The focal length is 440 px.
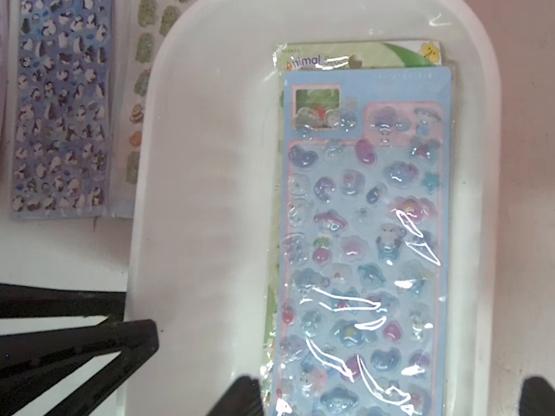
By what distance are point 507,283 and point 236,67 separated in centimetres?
18.7

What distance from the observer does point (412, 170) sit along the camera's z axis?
0.741 ft

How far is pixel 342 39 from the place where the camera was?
24.6cm

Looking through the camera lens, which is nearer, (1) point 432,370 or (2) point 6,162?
(1) point 432,370

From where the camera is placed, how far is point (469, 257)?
0.21m

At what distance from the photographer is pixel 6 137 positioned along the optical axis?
388mm

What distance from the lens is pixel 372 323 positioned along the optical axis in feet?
0.78

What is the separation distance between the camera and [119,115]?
33.0cm

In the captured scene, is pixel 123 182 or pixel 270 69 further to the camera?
pixel 123 182

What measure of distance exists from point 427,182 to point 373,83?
61 millimetres

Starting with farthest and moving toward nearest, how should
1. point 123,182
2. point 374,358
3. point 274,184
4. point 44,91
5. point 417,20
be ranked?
point 44,91, point 123,182, point 274,184, point 374,358, point 417,20

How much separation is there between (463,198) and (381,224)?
47mm

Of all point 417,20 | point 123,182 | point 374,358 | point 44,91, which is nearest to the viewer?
point 417,20

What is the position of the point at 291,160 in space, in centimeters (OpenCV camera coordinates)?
(1.0, -2.6, 26.4)

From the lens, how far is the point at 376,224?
0.778 feet

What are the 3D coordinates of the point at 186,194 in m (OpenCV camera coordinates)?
(-0.046, -0.008, 0.261)

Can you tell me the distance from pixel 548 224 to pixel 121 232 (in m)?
0.27

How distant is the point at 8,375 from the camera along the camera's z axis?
8.22 inches

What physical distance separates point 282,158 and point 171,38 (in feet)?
0.27

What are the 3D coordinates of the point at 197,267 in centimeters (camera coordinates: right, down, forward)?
(-4.1, 2.9, 27.1)

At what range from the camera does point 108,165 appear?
334 millimetres

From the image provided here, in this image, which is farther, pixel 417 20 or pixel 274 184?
pixel 274 184

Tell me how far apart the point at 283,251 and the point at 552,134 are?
0.524ft
